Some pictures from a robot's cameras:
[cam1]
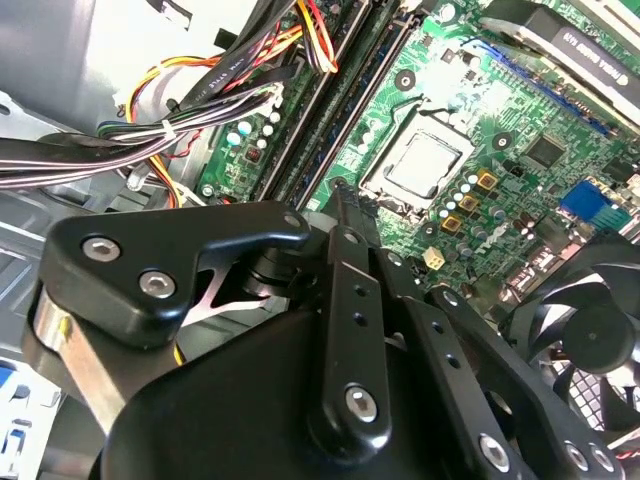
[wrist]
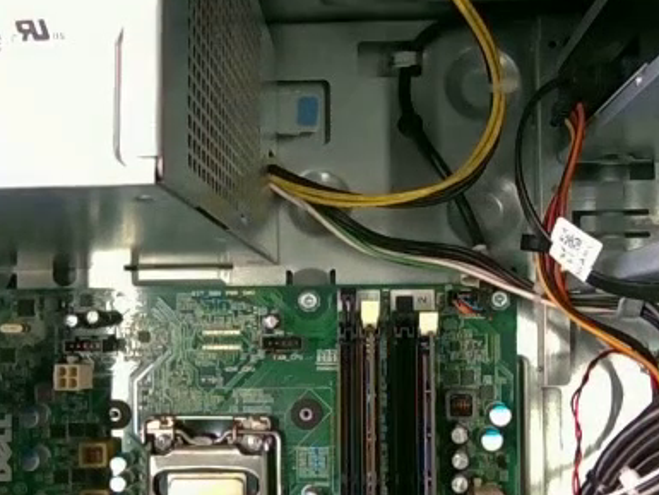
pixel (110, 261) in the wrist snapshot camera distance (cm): 25
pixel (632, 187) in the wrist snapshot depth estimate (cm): 26
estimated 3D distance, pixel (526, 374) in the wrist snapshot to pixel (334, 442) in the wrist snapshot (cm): 8
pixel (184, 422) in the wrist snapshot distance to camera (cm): 26
